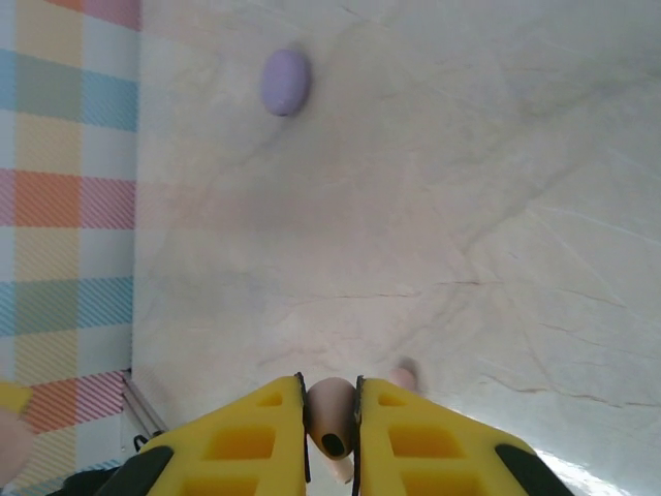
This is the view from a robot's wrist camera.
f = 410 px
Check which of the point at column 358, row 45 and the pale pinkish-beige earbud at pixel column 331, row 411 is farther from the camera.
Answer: The point at column 358, row 45
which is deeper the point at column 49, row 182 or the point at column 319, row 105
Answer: The point at column 49, row 182
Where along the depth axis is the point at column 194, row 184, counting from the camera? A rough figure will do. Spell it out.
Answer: Nineteen inches
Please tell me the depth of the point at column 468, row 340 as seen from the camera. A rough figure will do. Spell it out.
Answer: Eight inches
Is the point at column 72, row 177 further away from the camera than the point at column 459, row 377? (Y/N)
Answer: Y
